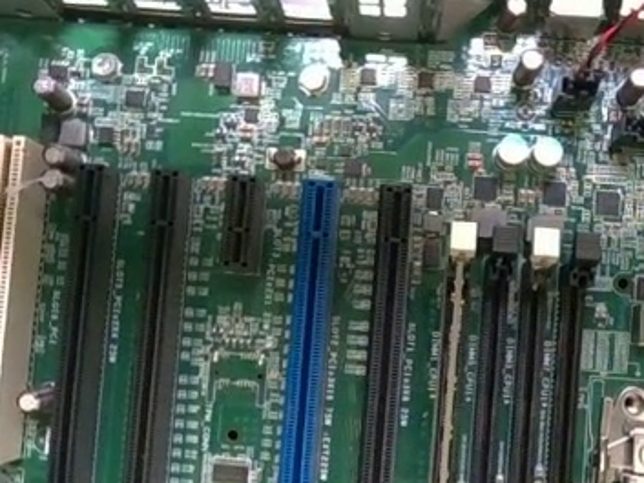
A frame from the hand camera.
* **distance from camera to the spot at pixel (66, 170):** 203 mm
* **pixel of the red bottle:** Red bottle not found
